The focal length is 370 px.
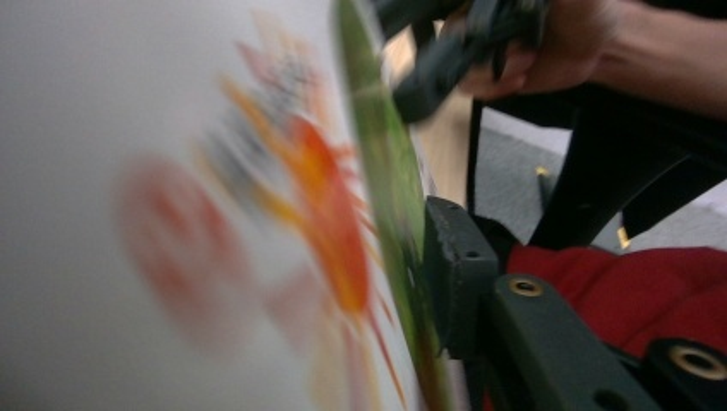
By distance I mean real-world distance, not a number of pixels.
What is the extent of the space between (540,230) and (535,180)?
51.84 inches

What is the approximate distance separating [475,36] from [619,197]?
0.33 meters

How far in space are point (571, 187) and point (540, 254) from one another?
0.521 feet

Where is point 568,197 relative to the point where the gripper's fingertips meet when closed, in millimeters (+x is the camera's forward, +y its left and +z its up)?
(316, -229, 15)

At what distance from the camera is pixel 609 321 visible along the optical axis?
0.775 feet

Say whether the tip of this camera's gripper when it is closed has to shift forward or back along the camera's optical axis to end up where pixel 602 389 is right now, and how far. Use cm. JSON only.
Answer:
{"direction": "back", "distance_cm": 6.8}

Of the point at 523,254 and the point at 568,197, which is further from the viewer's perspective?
the point at 568,197

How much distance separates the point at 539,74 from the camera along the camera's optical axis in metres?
0.23

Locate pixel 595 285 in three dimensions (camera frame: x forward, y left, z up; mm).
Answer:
(264, -168, -58)

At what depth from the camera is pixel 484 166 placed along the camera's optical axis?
1629 mm

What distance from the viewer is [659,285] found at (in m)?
0.25

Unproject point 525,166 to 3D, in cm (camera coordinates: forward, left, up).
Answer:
(173.2, -76.6, 17.7)

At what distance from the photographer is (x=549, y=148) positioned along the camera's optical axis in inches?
75.27

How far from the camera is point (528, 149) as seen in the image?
1.85 metres

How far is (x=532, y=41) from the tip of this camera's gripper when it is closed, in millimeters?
154

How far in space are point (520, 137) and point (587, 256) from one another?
1770mm

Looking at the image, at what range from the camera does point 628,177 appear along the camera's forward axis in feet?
1.24

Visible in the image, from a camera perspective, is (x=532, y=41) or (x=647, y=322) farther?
(x=647, y=322)

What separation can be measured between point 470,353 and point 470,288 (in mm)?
14

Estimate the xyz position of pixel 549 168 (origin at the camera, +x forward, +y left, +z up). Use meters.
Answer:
(1.775, -0.901, 0.174)

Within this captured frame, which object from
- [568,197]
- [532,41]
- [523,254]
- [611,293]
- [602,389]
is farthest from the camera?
[568,197]

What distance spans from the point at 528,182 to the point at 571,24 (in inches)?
62.52

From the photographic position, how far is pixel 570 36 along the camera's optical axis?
0.20m

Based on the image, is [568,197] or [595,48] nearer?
[595,48]

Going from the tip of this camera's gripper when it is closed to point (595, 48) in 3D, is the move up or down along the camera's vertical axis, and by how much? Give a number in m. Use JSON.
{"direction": "up", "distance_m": 0.097}

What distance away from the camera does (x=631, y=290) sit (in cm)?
25.0

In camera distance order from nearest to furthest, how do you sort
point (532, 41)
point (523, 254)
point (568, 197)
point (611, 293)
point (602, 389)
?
point (602, 389), point (532, 41), point (611, 293), point (523, 254), point (568, 197)
